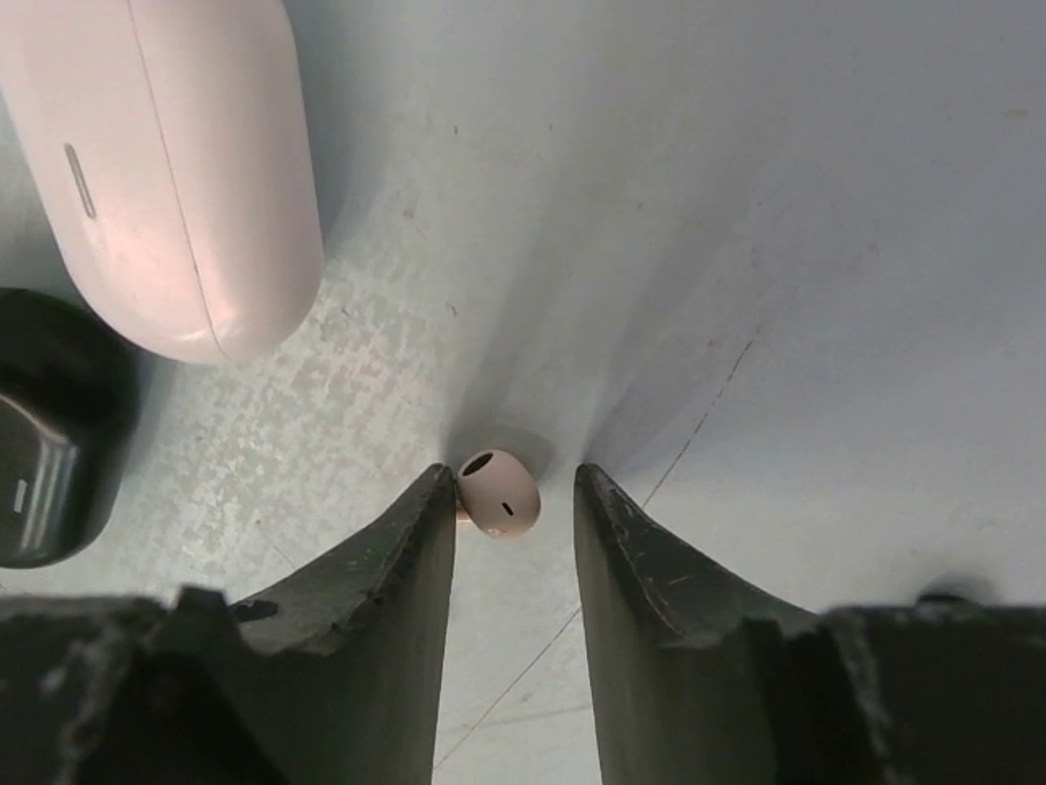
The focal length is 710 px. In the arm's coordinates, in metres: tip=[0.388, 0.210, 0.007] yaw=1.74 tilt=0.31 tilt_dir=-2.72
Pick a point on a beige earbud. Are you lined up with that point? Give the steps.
Beige earbud: pixel (500, 493)
Going straight down, the gripper lands at: (510, 478)
Gap right in the picture ≈ -0.001 m
Gap up in the picture ≈ -0.002 m
Picture right, in the arm's axes = (cos(yaw), sin(yaw)) = (cos(1.74), sin(1.74)) = (-0.168, 0.986)
Picture up, in the arm's axes = (-sin(yaw), cos(yaw)) = (-0.986, -0.168)
Move = gap right × picture right + gap up × picture up = -0.001 × (-0.168, 0.986) + (-0.002) × (-0.986, -0.168) = (0.002, -0.001) m
New position = tip + move = (0.388, 0.210) + (0.002, -0.001) = (0.390, 0.209) m
Length of the move = √(0.002² + (-0.001)²) = 0.002 m
Lined up (within 0.02 m)? 0.002 < 0.02, so yes
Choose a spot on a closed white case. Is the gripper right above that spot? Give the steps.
Closed white case: pixel (167, 165)
Going straight down, the gripper lands at: (510, 478)
Gap right in the picture ≈ -0.042 m
Gap up in the picture ≈ 0.072 m
Picture right, in the arm's axes = (cos(yaw), sin(yaw)) = (cos(1.74), sin(1.74)) = (-0.168, 0.986)
Picture up, in the arm's axes = (-sin(yaw), cos(yaw)) = (-0.986, -0.168)
Move = gap right × picture right + gap up × picture up = -0.042 × (-0.168, 0.986) + 0.072 × (-0.986, -0.168) = (-0.064, -0.054) m
New position = tip + move = (0.388, 0.210) + (-0.064, -0.054) = (0.324, 0.156) m
Length of the move = √((-0.064)² + (-0.054)²) = 0.084 m
Lined up (within 0.02 m)? 0.084 ≥ 0.02, so no
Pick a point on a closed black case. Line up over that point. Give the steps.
Closed black case: pixel (10, 426)
Going straight down, the gripper lands at: (510, 478)
Gap right in the picture ≈ -0.085 m
Gap up in the picture ≈ 0.027 m
Picture right, in the arm's axes = (cos(yaw), sin(yaw)) = (cos(1.74), sin(1.74)) = (-0.168, 0.986)
Picture up, in the arm's axes = (-sin(yaw), cos(yaw)) = (-0.986, -0.168)
Move = gap right × picture right + gap up × picture up = -0.085 × (-0.168, 0.986) + 0.027 × (-0.986, -0.168) = (-0.012, -0.088) m
New position = tip + move = (0.388, 0.210) + (-0.012, -0.088) = (0.376, 0.122) m
Length of the move = √((-0.012)² + (-0.088)²) = 0.089 m
Lined up before moving (within 0.02 m)? 0.089 ≥ 0.02, so no
